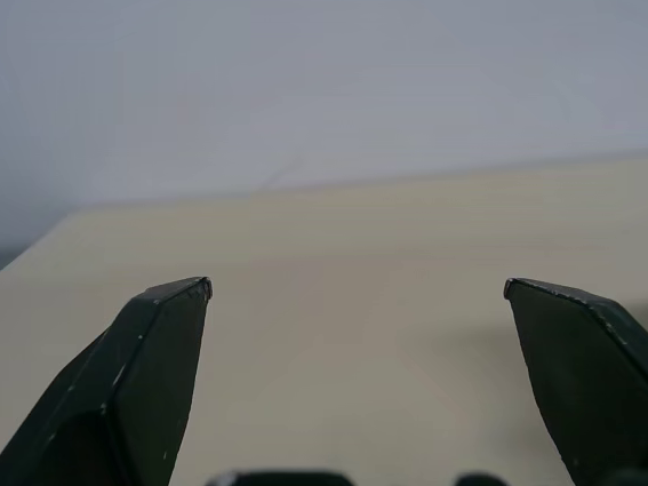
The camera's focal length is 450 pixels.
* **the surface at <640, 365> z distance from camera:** 6.4 cm.
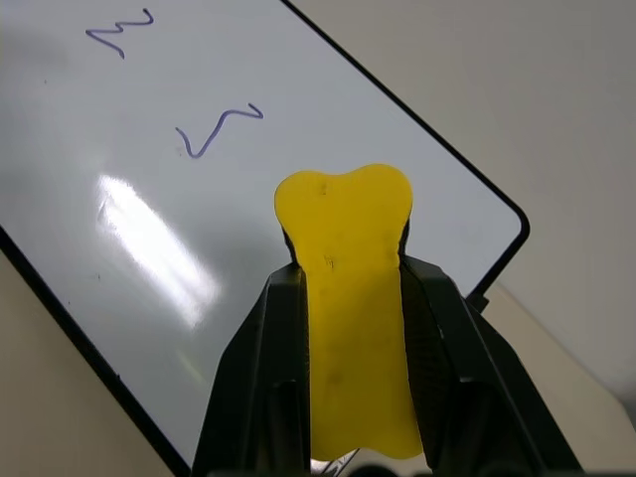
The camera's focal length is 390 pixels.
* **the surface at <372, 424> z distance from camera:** 8.3 cm.
